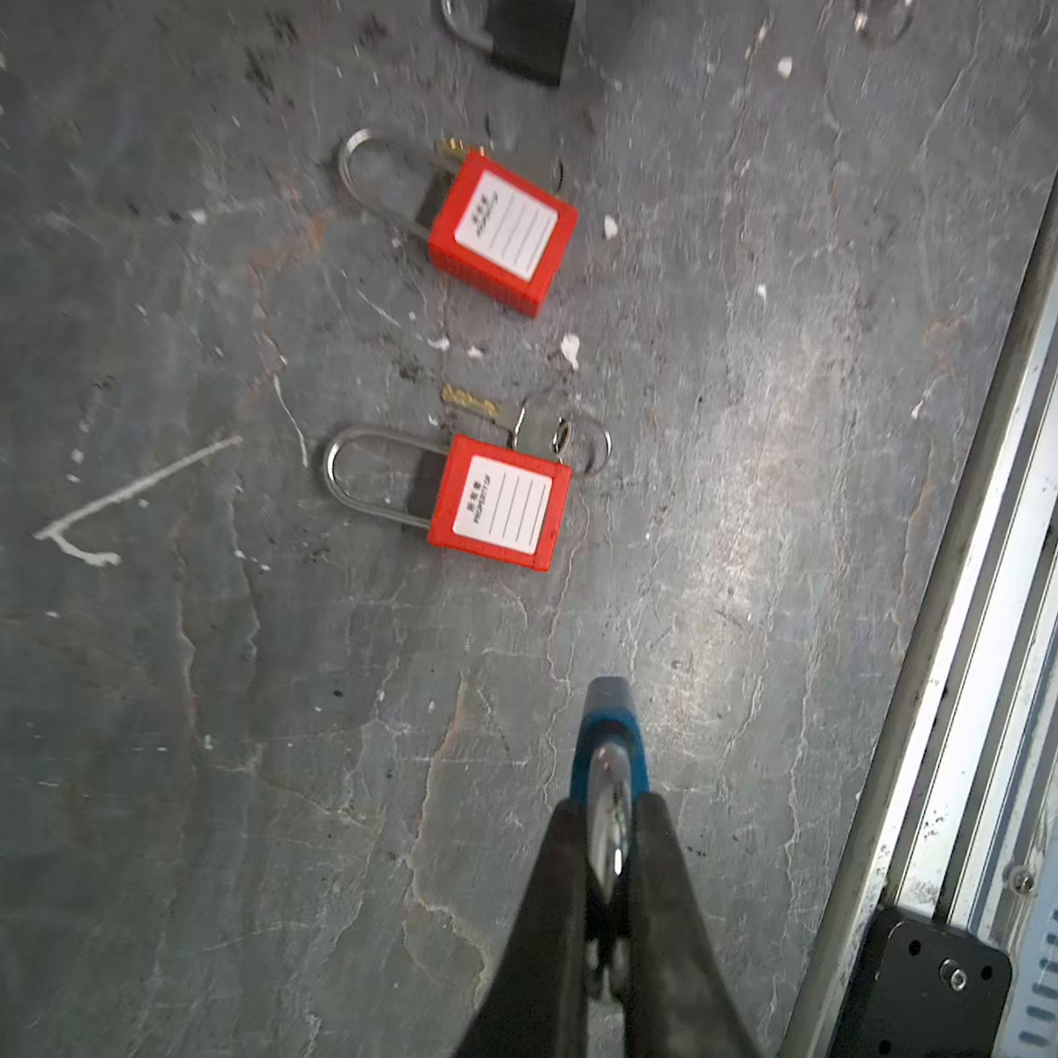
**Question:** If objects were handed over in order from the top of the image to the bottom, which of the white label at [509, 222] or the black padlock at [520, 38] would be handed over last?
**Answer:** the white label

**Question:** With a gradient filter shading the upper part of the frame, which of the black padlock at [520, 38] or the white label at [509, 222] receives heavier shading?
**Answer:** the black padlock

